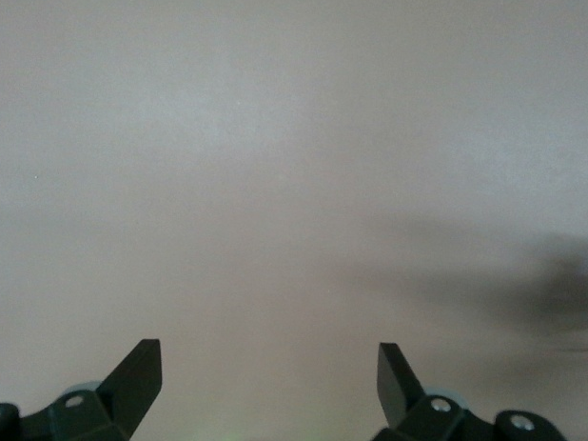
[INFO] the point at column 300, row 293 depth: 632 millimeters
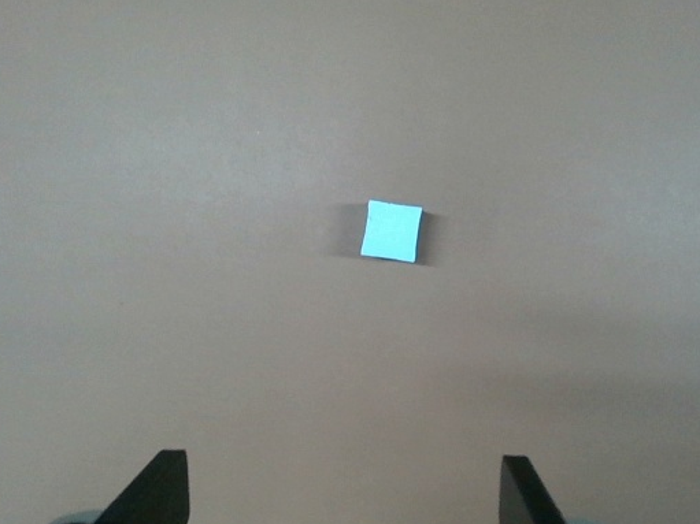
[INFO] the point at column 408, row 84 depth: 625 millimeters
